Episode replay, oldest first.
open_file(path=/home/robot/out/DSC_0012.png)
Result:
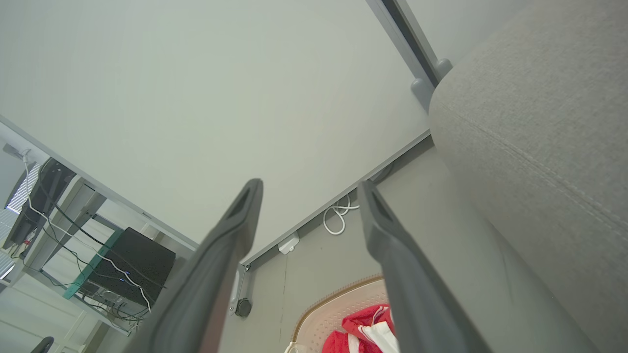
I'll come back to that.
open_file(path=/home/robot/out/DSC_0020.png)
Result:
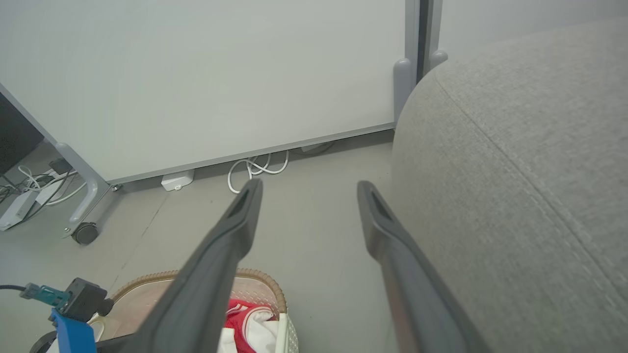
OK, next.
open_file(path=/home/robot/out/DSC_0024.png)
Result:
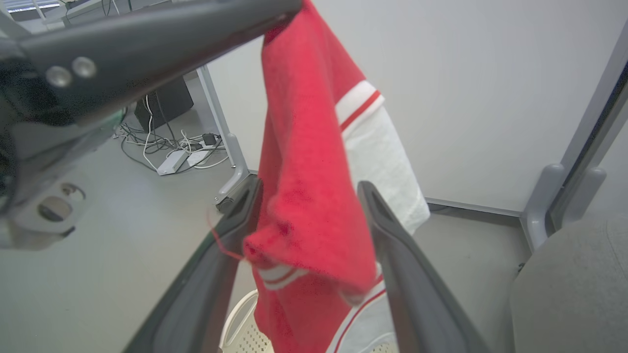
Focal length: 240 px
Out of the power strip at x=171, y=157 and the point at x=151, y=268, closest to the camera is the point at x=151, y=268.
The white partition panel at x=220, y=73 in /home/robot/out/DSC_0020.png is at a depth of 550 millimetres.
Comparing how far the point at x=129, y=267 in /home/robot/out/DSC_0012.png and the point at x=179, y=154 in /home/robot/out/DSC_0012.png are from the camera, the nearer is the point at x=179, y=154 in /home/robot/out/DSC_0012.png.
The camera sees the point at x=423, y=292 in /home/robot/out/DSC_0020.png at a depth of 61 millimetres.
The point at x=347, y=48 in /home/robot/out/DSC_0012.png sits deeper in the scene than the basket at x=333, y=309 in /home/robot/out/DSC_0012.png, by 107 millimetres.
